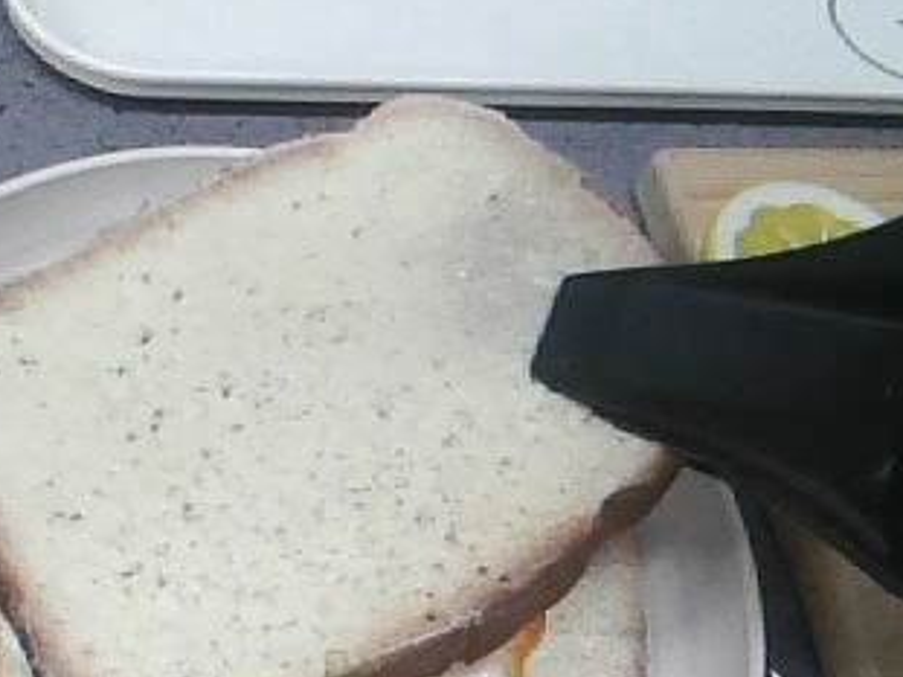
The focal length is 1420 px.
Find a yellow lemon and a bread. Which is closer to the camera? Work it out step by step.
Yellow lemon: at (779, 216), depth ≈ 36.2 cm
Bread: at (256, 472), depth ≈ 25.8 cm
Depths: 25.8 < 36.2
Answer: bread
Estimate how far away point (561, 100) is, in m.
0.387
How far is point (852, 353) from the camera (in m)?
0.222
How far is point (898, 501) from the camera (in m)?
0.216
